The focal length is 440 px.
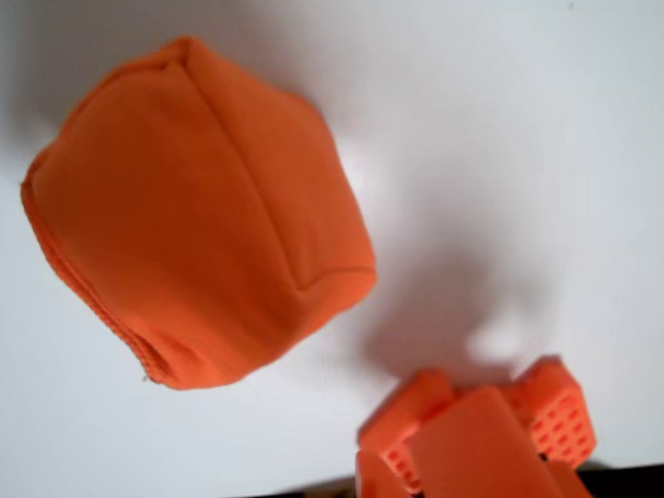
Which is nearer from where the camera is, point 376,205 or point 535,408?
point 376,205

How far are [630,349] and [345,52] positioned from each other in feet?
0.574

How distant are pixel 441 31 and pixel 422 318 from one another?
100 millimetres

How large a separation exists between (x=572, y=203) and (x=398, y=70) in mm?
79

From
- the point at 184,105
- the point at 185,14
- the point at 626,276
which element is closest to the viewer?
the point at 184,105

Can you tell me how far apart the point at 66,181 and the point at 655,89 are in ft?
0.545

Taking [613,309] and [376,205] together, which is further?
[613,309]

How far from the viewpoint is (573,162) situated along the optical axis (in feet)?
0.481

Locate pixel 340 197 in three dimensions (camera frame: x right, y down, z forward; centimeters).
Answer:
(0.2, -1.3, 10.9)

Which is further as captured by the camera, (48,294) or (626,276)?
(626,276)

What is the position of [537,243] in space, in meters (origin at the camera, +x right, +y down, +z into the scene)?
(0.074, -0.002, 0.161)

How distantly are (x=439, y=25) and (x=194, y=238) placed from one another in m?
0.090

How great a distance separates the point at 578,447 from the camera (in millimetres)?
198

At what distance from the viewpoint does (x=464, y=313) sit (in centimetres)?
17.2

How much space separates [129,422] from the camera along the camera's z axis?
0.177 m

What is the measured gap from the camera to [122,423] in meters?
0.176

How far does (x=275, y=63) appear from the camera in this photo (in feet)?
0.389

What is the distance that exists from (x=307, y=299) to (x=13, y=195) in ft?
0.333

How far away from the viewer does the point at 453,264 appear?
0.523 ft

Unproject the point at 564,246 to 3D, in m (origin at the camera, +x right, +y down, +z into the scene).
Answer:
(0.084, -0.001, 0.163)

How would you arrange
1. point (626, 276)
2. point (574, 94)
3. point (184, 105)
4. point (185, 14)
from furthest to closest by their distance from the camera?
point (626, 276) → point (574, 94) → point (185, 14) → point (184, 105)

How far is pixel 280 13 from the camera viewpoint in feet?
0.372

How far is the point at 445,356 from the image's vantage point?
181mm
